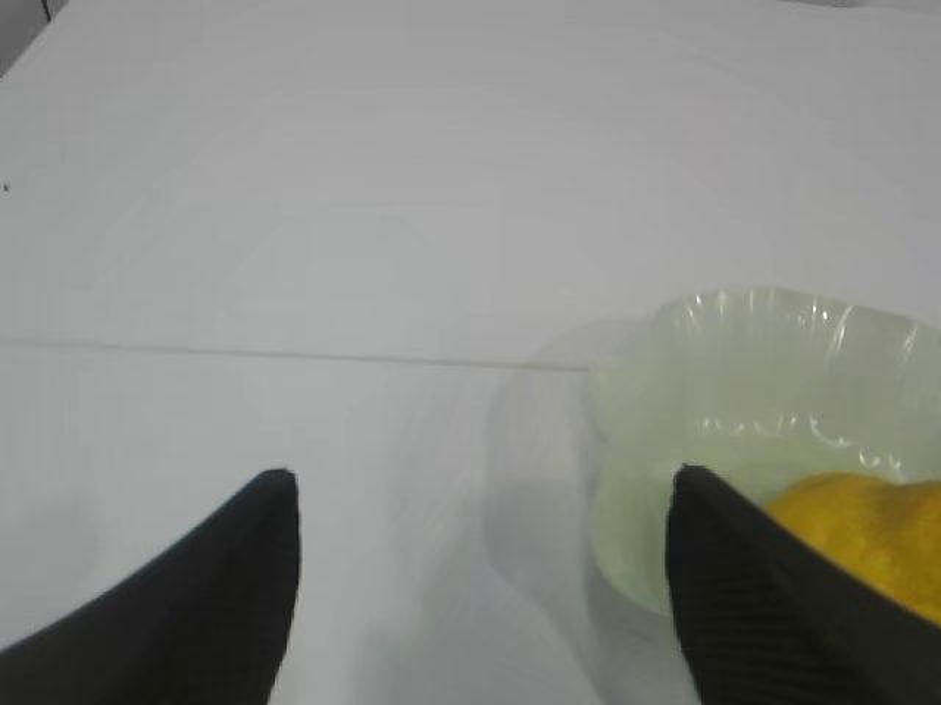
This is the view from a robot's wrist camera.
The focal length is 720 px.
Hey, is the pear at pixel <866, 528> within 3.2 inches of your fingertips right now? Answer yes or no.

no

